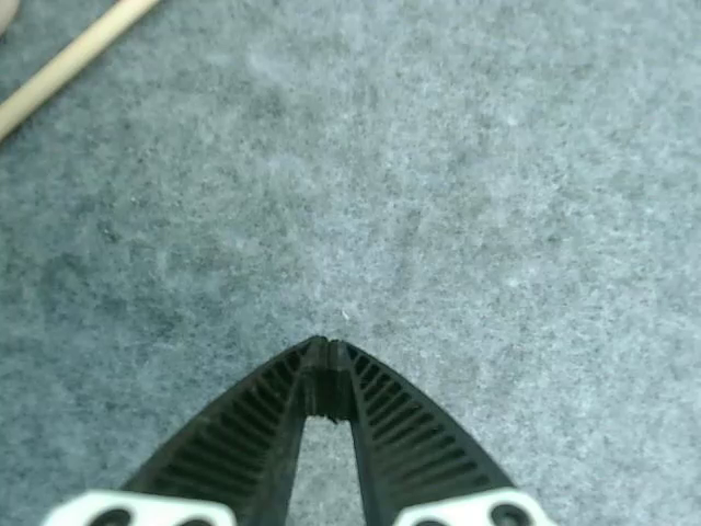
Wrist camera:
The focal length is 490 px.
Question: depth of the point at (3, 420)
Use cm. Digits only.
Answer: 12.5

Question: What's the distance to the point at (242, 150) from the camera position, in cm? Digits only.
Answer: 13.7

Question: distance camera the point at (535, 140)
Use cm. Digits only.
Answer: 14.8

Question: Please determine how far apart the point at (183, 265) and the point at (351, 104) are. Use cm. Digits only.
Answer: 6.5

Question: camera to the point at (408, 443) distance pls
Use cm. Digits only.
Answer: 9.0

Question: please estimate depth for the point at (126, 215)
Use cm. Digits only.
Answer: 13.2

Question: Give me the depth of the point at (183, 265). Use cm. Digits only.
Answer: 13.3

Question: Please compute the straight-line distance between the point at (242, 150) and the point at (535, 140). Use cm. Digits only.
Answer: 8.6

